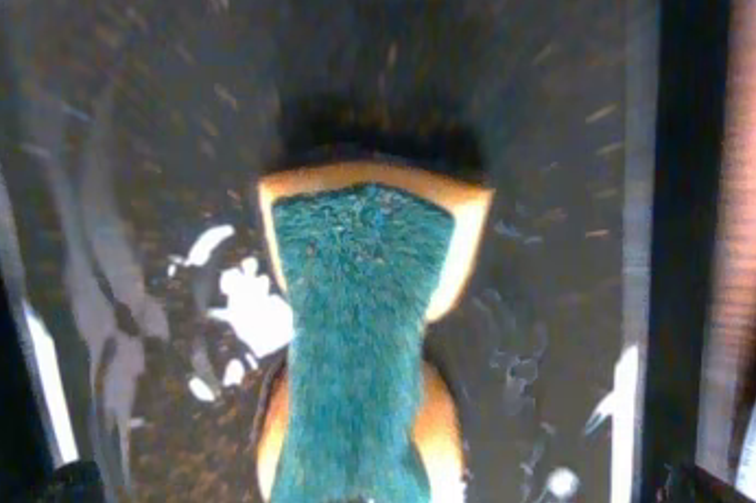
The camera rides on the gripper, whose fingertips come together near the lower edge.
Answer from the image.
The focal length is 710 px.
In the wrist view, how should the gripper be shifted to sit in line with the sponge at (372,226)?
It needs 0.1cm to the left and 0.5cm up.

remaining TCP advance to the sponge at (372,226)?
7.9cm ahead.

